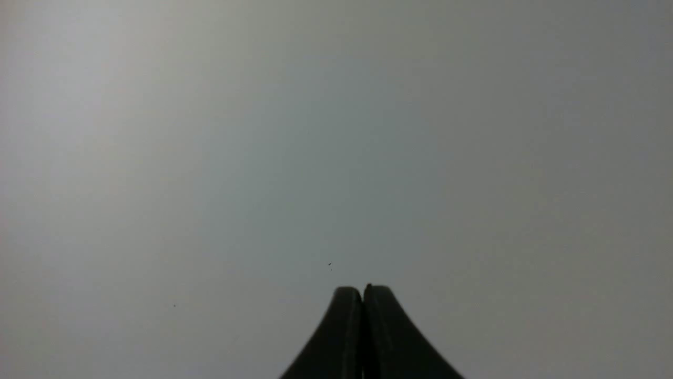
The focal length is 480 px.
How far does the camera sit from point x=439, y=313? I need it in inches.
23.9 inches
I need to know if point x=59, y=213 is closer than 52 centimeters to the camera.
no
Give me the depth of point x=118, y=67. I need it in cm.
79.7 centimeters
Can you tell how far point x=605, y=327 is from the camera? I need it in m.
0.544 meters
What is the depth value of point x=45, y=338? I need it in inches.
33.0 inches
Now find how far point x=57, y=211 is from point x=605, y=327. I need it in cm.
86.0 centimeters
